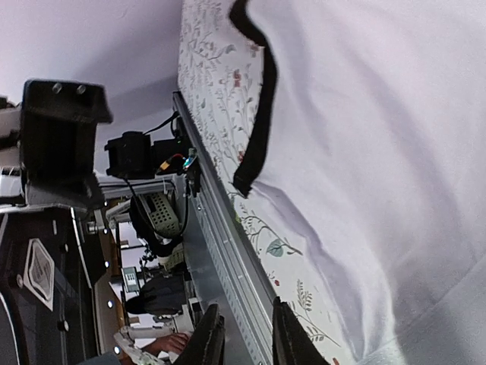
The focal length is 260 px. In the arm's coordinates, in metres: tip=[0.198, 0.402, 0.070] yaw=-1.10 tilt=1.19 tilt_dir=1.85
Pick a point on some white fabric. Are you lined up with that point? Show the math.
White fabric: at (373, 172)
Spot straight below the gripper: (363, 270)
Error right in the image ≈ -0.002 m
Error up in the image ≈ 0.049 m
Image right, in the arm's axes = (cos(yaw), sin(yaw)) = (cos(-1.10), sin(-1.10)) = (0.454, -0.891)
Image up, in the arm's axes = (-sin(yaw), cos(yaw)) = (0.891, 0.454)
Move = error right × image right + error up × image up = -0.002 × (0.454, -0.891) + 0.049 × (0.891, 0.454) = (0.043, 0.024) m
Goal = tip + move = (0.198, 0.402) + (0.043, 0.024) = (0.241, 0.426) m
Distance to move = √(0.043² + 0.024²) = 0.049 m
Lined up (within 0.02 m)? 0.049 ≥ 0.02, so no
